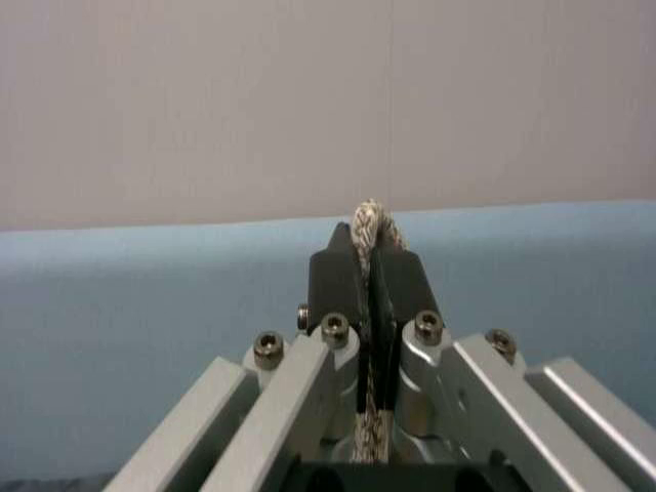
<question>What is the Euclidean distance between the surface at (326, 191) and the surface at (592, 356) in cm?</question>
<answer>60.9cm</answer>
<question>How far away does the surface at (243, 342) sit from the point where this was shot in cm?</question>
<answer>67.0cm</answer>
<question>does the surface at (592, 356) sit further than 200cm away from the lens
Answer yes or no.</question>
<answer>no</answer>
<question>How far is the surface at (648, 321) to the surface at (645, 270) in cm?</question>
<answer>8.4cm</answer>
